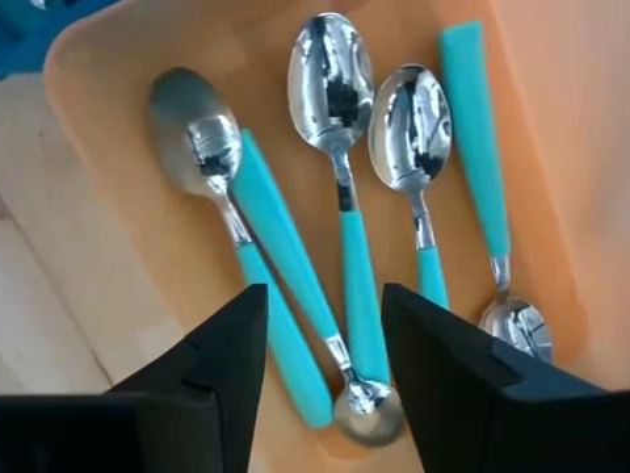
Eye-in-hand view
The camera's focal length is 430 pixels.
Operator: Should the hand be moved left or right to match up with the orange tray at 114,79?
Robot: left
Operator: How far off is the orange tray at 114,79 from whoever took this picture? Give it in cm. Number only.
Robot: 18.9
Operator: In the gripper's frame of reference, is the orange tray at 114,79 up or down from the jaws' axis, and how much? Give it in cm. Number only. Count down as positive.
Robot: -5.5
